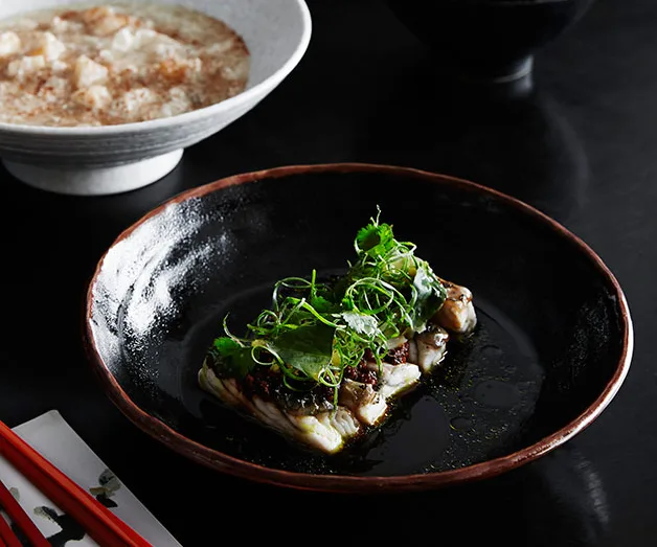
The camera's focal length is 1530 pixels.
the coriander leaf at [426, 295] z-depth (mm):
708
the steamed fish fillet at [285, 420] camera range (mm):
653
dist the coriander leaf at [426, 295] to the steamed fish fillet at [285, 420] (mm):
99
